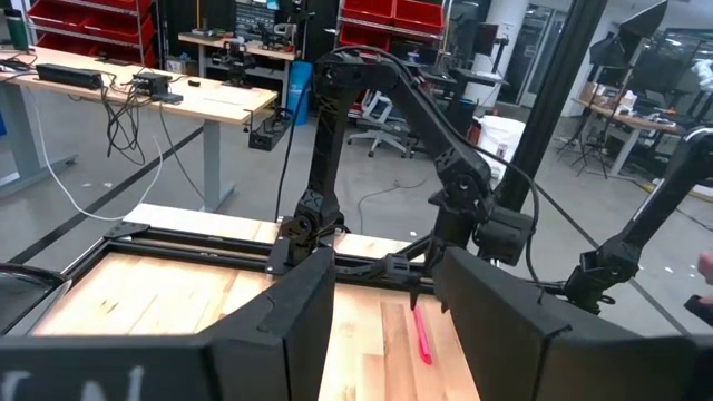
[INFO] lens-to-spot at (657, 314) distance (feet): 7.7
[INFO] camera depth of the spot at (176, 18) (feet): 13.6
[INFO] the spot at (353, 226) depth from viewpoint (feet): 8.6
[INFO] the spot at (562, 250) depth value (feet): 9.3
